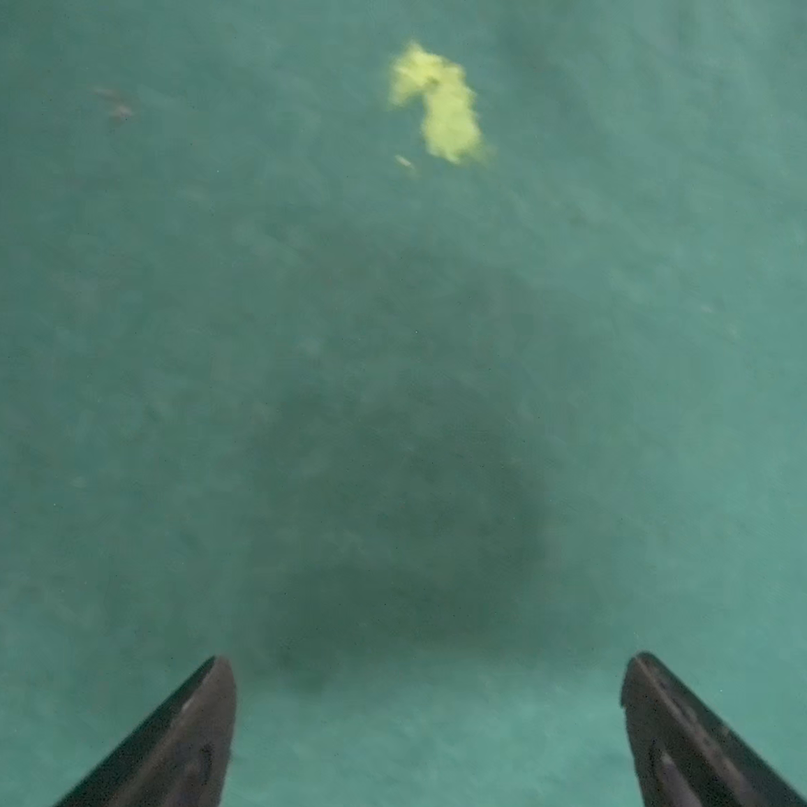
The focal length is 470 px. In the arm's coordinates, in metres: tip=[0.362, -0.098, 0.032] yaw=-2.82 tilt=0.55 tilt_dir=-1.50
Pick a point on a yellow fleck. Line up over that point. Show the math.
Yellow fleck: at (440, 102)
Going straight down, the gripper lands at: (411, 640)
Error right in the image ≈ 0.008 m
Error up in the image ≈ 0.130 m
Image right, in the arm's axes = (cos(yaw), sin(yaw)) = (cos(-2.82), sin(-2.82)) = (-0.949, -0.316)
Image up, in the arm's axes = (-sin(yaw), cos(yaw)) = (0.316, -0.949)
Move = error right * image right + error up * image up = 0.008 * (-0.949, -0.316) + 0.130 * (0.316, -0.949) = (0.033, -0.126) m
New position = tip + move = (0.362, -0.098) + (0.033, -0.126) = (0.395, -0.224) m
Length of the move = sqrt(0.033^2 + (-0.126)^2) = 0.130 m
Lined up before moving (within 0.02 m)? 0.130 >= 0.02, so no
